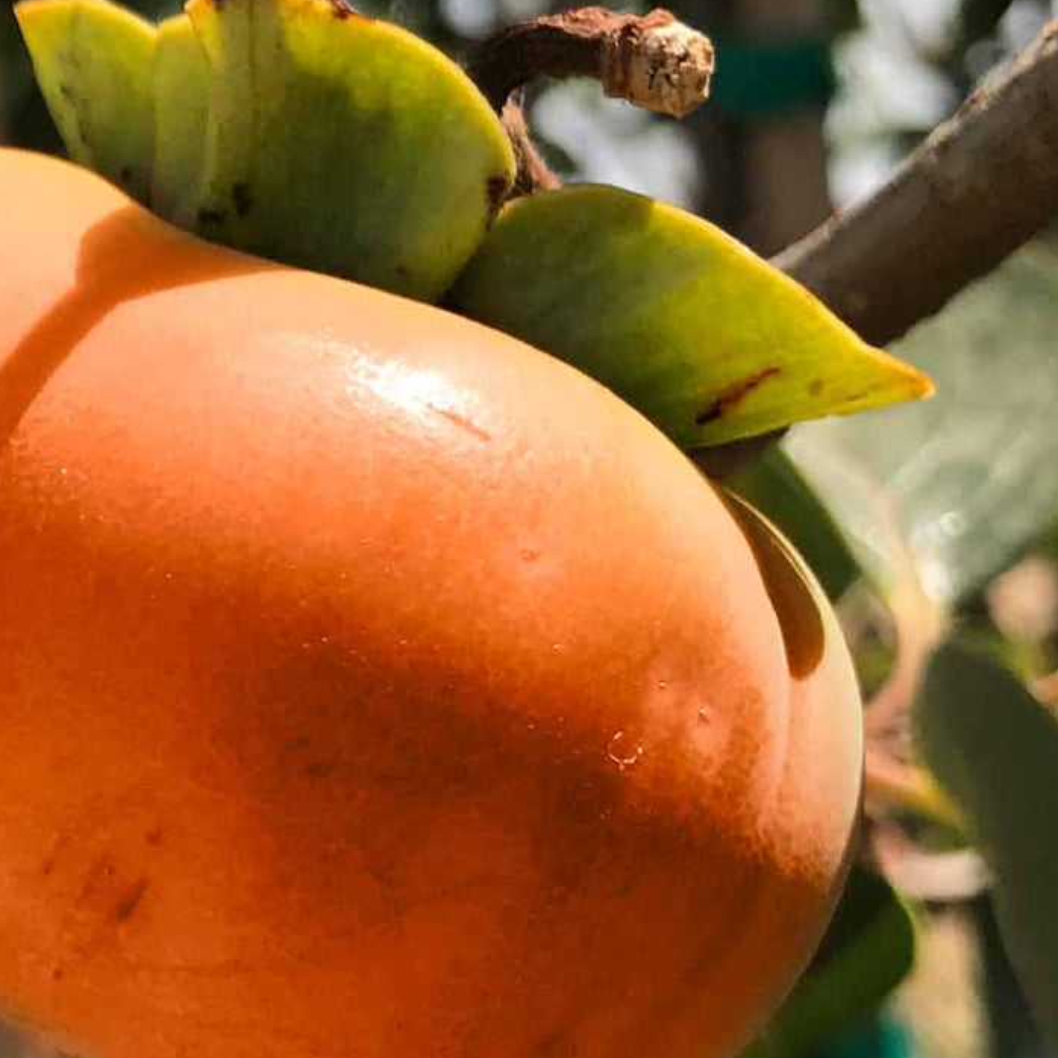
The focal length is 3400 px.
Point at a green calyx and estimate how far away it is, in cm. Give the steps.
Position in the image: (434, 203)
Opposite edges: (17, 12), (919, 393)
Apparent size = sqrt((919 - 17)**2 + (393 - 12)**2) = 979 px
Actual size ~ 6.0 cm
Depth = focal length * actual size / apparent size = 3400 * 6.0 / 979 = 20.8 cm
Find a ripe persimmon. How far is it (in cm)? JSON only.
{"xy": [232, 672], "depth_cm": 19.3}
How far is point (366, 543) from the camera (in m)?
0.193
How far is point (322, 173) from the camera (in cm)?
21.0
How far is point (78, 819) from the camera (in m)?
0.196
